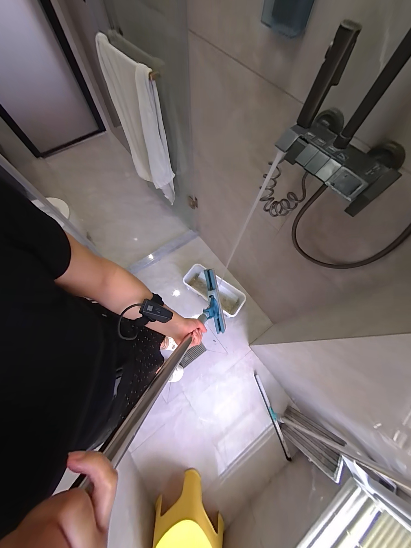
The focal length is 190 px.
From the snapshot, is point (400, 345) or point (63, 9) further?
point (63, 9)

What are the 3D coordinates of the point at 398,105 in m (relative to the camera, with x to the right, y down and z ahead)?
(0.390, -0.340, 0.375)

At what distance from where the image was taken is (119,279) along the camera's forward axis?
0.39m

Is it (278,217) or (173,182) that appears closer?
(278,217)

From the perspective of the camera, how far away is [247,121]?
2.188 ft

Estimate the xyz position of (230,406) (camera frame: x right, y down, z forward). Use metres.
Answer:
(0.162, 0.867, 1.216)

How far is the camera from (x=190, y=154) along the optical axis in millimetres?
1041

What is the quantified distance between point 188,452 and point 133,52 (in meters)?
2.08

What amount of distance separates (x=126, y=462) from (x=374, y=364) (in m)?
1.36

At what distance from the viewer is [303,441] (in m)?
0.96

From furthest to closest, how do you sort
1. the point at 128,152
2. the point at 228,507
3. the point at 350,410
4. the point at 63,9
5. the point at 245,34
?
the point at 128,152
the point at 63,9
the point at 228,507
the point at 350,410
the point at 245,34

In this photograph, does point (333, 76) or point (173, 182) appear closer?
point (333, 76)

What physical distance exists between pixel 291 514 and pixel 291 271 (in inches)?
46.06

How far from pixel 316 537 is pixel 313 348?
0.85 meters

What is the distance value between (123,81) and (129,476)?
2.02m

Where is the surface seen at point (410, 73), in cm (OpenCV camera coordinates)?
(36.3, -35.7, 33.0)

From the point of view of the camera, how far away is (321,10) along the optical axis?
382 millimetres

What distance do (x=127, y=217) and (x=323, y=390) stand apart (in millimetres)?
1883

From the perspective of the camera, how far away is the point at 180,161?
3.708ft

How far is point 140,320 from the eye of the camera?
0.43m

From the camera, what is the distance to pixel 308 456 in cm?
89.6

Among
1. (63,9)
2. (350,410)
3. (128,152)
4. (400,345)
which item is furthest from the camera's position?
(128,152)

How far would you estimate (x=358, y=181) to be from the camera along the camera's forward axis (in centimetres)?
37.0
